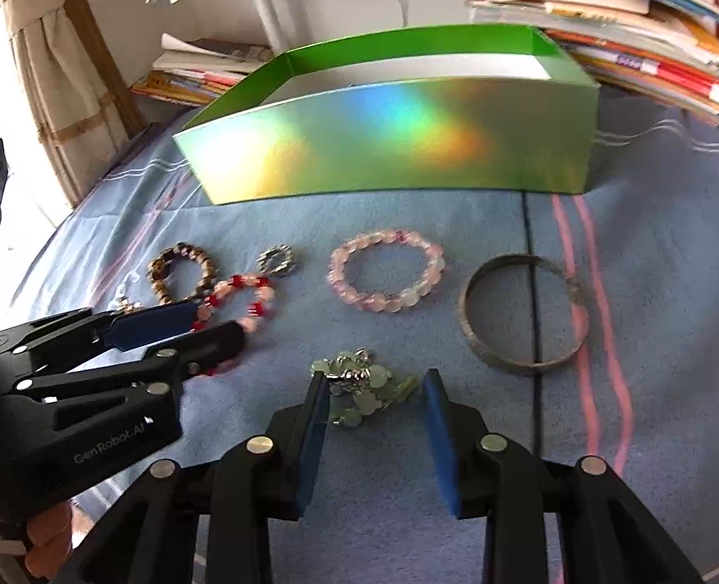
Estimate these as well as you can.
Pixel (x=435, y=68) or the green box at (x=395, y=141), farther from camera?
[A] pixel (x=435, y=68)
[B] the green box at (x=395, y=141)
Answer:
A
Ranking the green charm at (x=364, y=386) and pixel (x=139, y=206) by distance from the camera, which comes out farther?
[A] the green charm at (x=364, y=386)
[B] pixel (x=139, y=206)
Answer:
B
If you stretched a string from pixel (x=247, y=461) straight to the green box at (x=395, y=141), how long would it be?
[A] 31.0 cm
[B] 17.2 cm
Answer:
B
